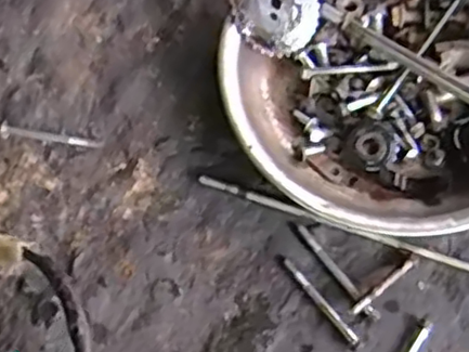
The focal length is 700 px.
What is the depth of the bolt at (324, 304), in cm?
39.9
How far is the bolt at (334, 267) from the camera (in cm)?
40.4
